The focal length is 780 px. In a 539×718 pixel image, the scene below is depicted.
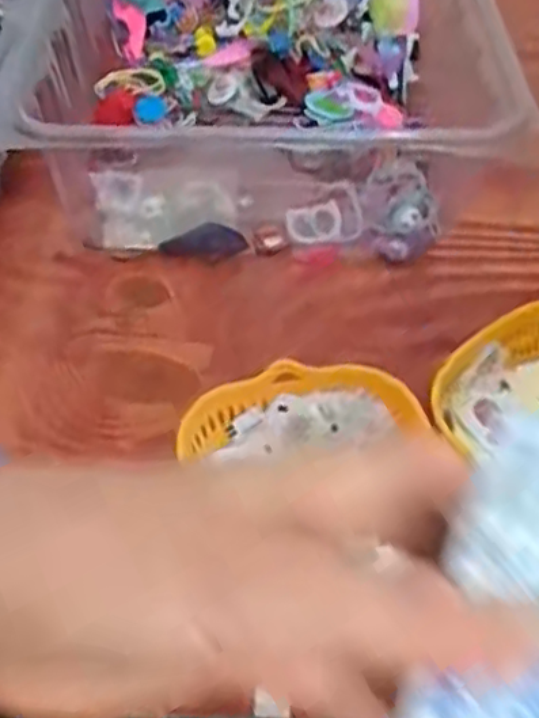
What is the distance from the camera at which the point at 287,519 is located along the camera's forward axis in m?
0.159

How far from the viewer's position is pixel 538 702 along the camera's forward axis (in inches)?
7.22

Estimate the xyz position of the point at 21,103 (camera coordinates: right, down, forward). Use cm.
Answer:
(-17.0, -17.5, 52.8)

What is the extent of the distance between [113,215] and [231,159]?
105 mm

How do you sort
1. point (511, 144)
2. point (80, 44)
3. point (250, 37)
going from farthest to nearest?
1. point (250, 37)
2. point (80, 44)
3. point (511, 144)

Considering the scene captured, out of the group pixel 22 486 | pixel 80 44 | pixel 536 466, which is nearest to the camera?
pixel 22 486

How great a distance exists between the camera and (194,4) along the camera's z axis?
731 millimetres

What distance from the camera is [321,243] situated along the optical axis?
1.988ft

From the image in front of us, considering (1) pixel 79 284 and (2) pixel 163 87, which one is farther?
(2) pixel 163 87

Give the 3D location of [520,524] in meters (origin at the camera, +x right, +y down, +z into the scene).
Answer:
(0.065, 0.043, 0.205)

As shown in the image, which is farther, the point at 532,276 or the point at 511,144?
the point at 532,276

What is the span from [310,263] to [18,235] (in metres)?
0.234

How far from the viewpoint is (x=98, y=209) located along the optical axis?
2.009 ft

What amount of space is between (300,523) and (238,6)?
659 mm

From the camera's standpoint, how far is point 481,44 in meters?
0.570

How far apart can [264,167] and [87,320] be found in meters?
0.200

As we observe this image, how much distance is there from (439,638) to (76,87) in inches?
22.73

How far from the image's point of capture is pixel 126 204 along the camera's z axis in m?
0.611

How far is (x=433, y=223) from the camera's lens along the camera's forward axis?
604 millimetres

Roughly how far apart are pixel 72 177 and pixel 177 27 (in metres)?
0.217

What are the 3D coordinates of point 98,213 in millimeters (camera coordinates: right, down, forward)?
(-135, -115, 612)

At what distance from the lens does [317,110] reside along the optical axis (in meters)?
0.684

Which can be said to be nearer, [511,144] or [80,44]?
[511,144]
